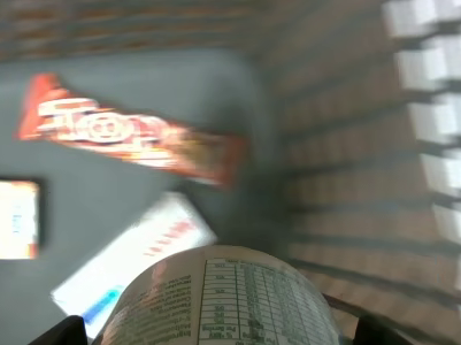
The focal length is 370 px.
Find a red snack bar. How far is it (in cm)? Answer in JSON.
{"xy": [67, 119], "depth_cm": 27.5}
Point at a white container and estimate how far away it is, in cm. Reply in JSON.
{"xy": [220, 338], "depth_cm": 6.7}
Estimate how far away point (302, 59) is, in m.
0.315
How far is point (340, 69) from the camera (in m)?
0.288
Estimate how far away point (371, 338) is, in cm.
7.9
